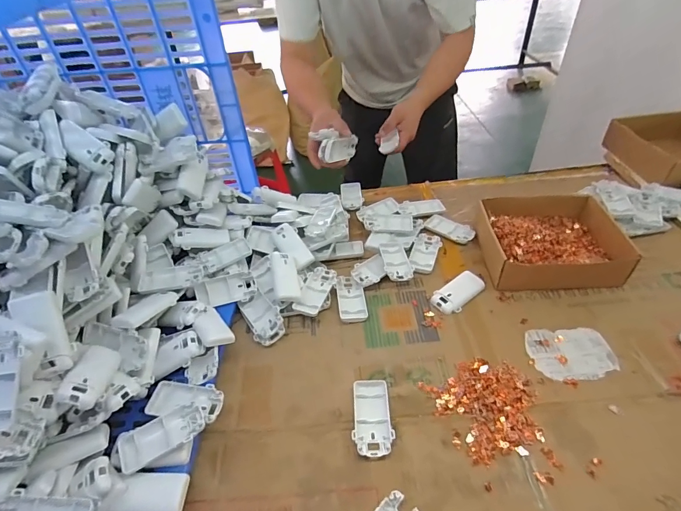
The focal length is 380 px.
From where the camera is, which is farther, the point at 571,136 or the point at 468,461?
the point at 571,136

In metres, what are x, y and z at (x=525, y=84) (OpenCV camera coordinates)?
(1.151, -1.064, 2.398)

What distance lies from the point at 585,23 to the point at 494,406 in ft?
4.254

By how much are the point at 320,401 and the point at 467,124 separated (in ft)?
7.191

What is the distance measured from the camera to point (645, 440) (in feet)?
1.513

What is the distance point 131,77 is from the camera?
65.5 centimetres

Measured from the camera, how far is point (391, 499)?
0.434m

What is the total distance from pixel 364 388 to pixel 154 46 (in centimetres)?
61.3

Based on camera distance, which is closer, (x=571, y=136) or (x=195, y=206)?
(x=195, y=206)

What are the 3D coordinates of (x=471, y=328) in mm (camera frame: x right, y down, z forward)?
(202, 112, 593)

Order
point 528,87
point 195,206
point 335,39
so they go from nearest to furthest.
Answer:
point 195,206, point 335,39, point 528,87

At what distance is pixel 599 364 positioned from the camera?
21.08 inches

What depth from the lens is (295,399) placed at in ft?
1.738

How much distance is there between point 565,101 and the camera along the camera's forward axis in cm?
128.8

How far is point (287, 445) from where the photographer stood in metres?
0.490

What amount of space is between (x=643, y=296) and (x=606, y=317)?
81 mm

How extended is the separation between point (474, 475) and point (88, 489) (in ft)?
1.386

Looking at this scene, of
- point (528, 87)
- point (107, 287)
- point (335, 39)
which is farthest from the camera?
point (528, 87)

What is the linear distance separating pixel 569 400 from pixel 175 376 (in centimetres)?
52.6

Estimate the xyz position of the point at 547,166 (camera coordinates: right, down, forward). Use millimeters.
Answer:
(737, -317, 1371)

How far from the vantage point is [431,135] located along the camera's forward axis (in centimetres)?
132.8

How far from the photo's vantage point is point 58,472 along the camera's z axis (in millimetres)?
412

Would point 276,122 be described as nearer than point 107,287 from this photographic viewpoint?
No
